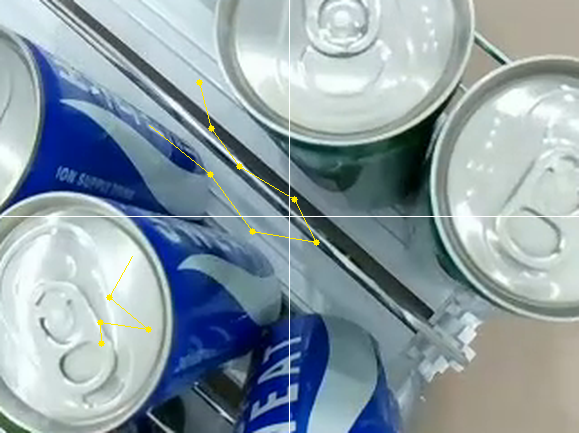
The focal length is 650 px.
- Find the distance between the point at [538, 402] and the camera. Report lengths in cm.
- 25 cm.
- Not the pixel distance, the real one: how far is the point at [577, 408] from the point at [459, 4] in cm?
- 19 cm.
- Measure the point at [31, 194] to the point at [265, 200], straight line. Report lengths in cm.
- 14 cm.
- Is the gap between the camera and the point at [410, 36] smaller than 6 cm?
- No.
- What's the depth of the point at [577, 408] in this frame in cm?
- 25 cm.
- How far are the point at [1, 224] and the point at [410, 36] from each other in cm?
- 9 cm.
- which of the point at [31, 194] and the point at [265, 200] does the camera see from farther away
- The point at [265, 200].
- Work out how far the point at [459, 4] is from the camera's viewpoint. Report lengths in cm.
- 12 cm.
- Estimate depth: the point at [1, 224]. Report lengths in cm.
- 13 cm.
